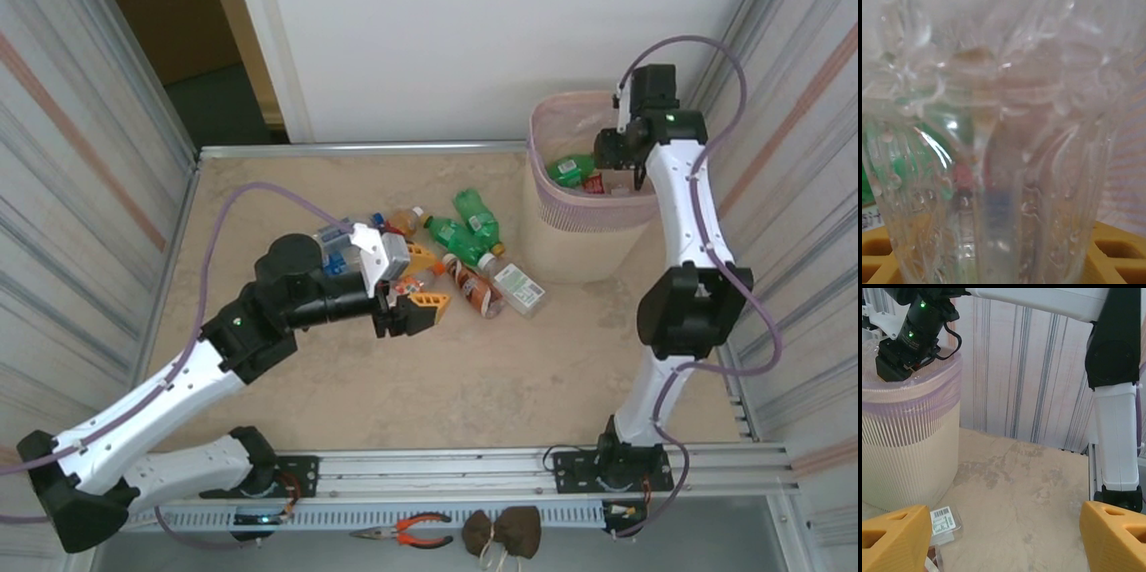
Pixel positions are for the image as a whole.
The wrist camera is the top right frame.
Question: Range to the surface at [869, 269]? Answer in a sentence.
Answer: It's roughly 5.7cm from the lens.

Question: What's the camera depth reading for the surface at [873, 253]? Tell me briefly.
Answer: Close to 7.1cm.

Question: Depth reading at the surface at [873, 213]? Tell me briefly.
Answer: 21.8cm, roughly.

